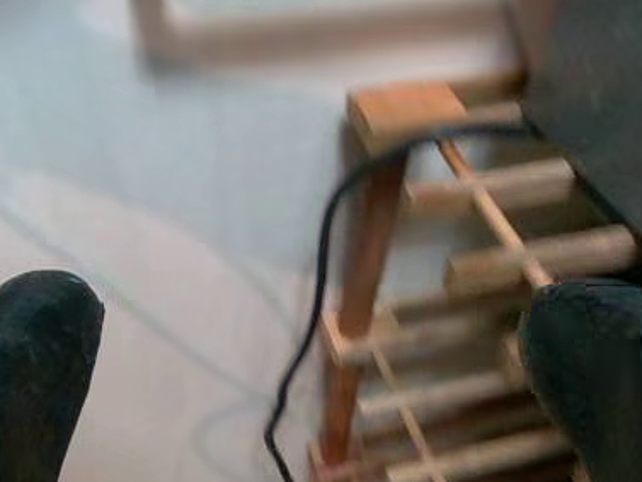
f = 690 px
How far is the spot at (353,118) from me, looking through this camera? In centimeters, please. Approximately 34.6 cm.
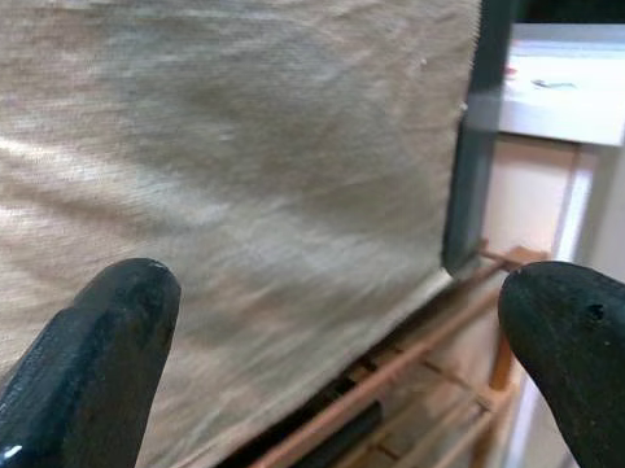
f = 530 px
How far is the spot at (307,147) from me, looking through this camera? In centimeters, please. Approximately 25.1 cm.
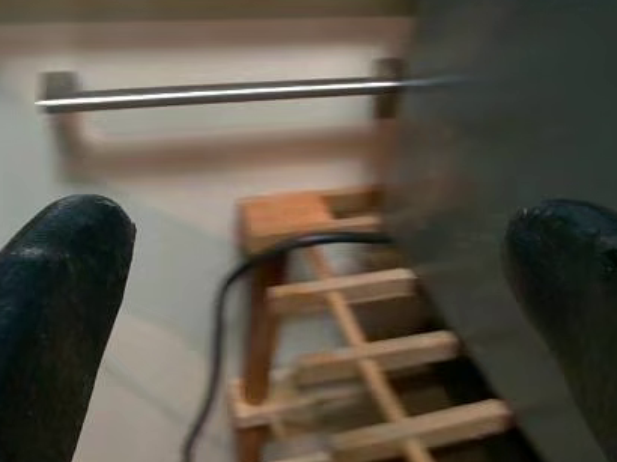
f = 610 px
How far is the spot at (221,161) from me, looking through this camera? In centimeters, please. Approximately 34.8 cm.
